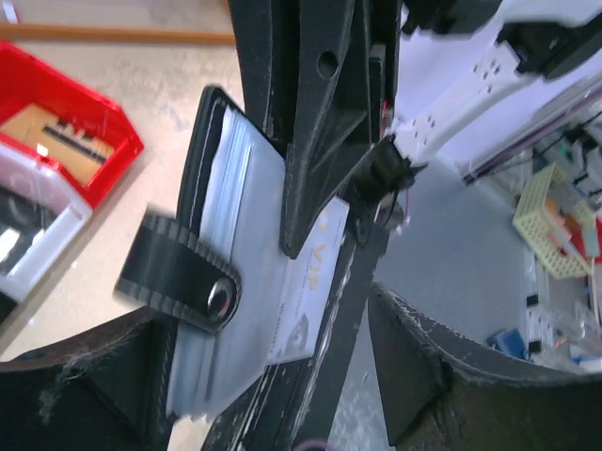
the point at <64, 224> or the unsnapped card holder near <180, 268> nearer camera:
unsnapped card holder near <180, 268>
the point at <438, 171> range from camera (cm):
87.4
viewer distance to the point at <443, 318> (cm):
66.8
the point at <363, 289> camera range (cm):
60.6
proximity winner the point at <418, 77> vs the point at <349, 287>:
point at <349, 287>
